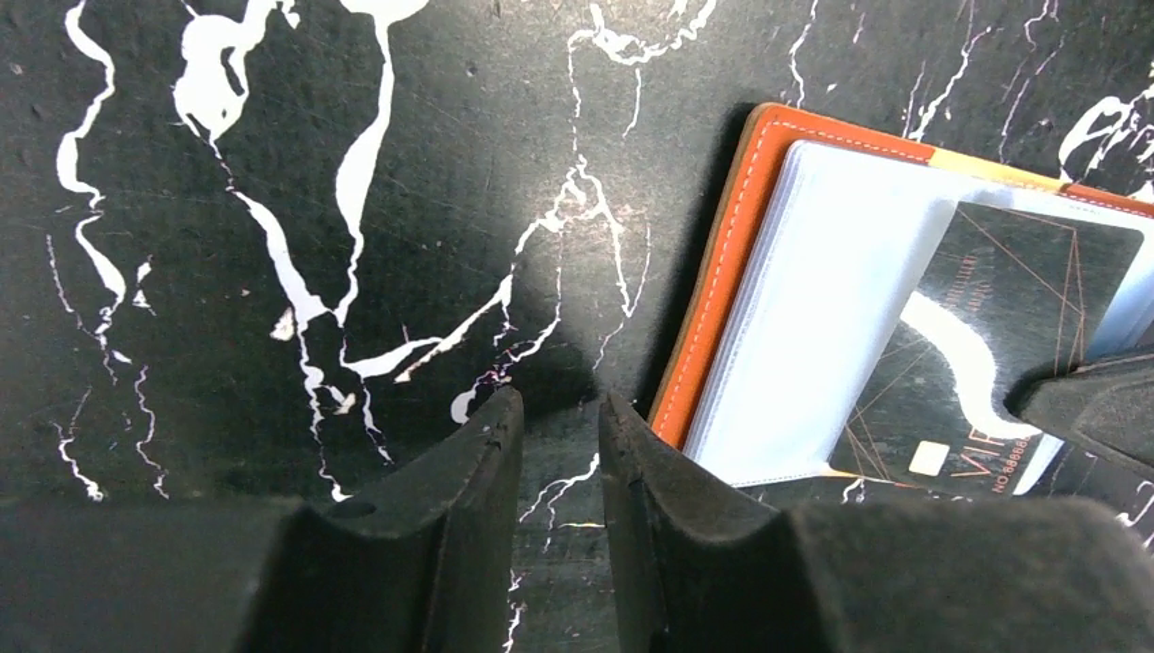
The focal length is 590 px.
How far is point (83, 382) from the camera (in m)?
0.120
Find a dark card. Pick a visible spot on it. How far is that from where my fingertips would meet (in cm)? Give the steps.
Where the fingertips would meet: at (556, 402), depth: about 14.9 cm
Dark card: at (1024, 275), depth: about 15.2 cm
Forward = object depth - fingertip depth = 15.2 - 14.9 = 0.3 cm
Right of the fingertips: about 12.2 cm
Down from the fingertips: about -3.3 cm
Distance = sqrt(forward^2 + right^2 + down^2) = sqrt(0.3^2 + 12.2^2 + (-3.3)^2) = 12.6 cm
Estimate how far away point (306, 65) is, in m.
0.106
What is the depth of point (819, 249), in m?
0.143
